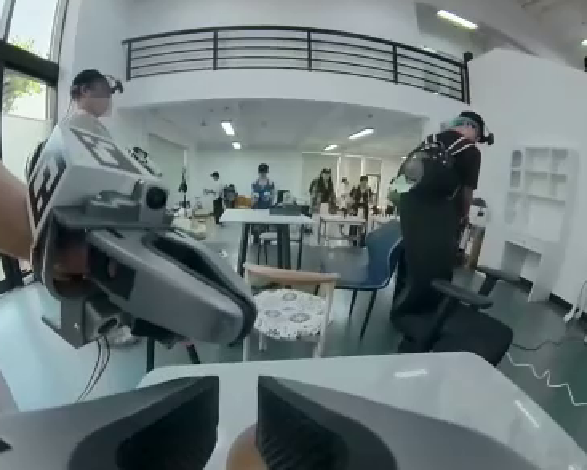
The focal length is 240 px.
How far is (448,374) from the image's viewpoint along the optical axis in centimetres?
36.1

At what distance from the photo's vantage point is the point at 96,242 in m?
0.102

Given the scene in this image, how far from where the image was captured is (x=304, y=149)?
5531 mm

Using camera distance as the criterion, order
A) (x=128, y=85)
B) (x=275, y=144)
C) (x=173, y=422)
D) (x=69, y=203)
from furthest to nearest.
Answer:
(x=275, y=144) > (x=128, y=85) > (x=69, y=203) > (x=173, y=422)

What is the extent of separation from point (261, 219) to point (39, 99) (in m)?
3.345

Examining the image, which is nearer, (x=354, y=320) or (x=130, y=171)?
(x=130, y=171)

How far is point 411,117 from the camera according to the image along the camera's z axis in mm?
3998

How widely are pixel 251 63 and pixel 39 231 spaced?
4323mm

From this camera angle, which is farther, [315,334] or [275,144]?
[275,144]

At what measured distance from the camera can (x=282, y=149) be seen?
213.26 inches

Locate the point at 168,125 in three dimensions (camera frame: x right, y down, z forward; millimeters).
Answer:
(-2561, -2421, 4500)

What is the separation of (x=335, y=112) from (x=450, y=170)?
12.149 ft

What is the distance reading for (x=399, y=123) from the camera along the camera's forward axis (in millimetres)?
4405

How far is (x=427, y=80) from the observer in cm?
390.3

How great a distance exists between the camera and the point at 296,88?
3516 mm

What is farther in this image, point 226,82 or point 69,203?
point 226,82

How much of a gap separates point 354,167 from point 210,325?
5988 millimetres

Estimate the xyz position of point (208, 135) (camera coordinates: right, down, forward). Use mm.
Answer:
(-1801, -2261, 4948)

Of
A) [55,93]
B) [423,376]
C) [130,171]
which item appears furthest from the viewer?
[55,93]

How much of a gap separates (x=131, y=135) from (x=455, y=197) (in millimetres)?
4608

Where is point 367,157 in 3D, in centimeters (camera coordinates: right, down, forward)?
(177.6, -184.3, 572.1)

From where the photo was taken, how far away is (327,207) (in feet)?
15.703

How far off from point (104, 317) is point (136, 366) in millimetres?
1516
